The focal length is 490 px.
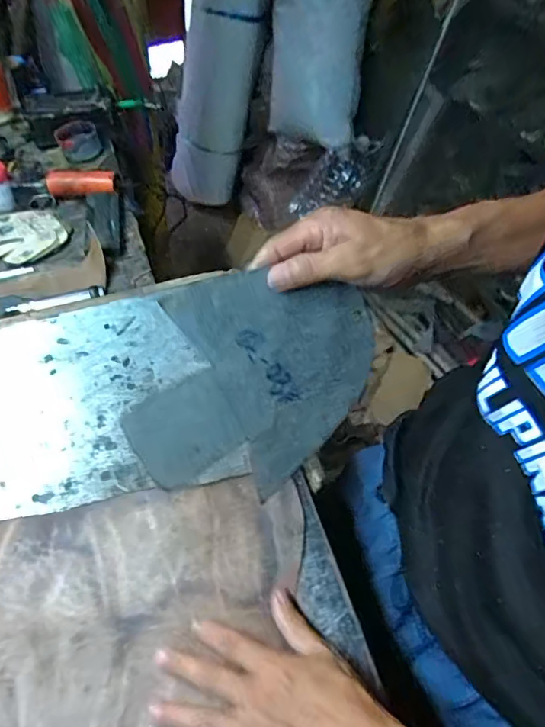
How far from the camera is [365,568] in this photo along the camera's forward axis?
0.513 metres

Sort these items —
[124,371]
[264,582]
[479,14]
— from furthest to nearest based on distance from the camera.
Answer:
[479,14], [124,371], [264,582]

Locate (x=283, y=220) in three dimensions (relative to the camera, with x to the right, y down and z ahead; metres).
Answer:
(0.036, -0.528, 1.843)

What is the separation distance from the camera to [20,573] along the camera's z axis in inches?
15.83

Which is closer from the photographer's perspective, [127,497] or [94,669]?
[94,669]

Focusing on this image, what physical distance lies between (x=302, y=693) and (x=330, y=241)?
31.5 centimetres

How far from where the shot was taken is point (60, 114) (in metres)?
0.875

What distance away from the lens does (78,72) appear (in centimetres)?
101.7

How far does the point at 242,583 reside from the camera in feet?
1.343

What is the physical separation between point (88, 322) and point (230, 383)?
0.929 ft

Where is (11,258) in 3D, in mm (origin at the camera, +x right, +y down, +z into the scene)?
(-373, -148, 684)

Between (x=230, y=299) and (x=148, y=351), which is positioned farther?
(x=148, y=351)

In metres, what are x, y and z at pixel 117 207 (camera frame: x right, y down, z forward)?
(-0.241, -0.240, 0.752)

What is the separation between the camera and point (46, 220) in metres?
0.748

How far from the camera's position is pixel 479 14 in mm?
1429

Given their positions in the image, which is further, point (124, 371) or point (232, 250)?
point (232, 250)

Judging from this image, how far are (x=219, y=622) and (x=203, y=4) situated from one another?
217.5 cm

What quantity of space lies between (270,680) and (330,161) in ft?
5.640

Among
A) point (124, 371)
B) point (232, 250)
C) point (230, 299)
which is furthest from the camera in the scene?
point (232, 250)

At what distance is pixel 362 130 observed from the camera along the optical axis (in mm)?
1880

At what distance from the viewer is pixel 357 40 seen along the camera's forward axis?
5.754ft

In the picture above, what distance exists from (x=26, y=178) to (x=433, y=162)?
136.2 centimetres

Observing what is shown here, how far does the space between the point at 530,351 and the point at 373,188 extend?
67.16 inches
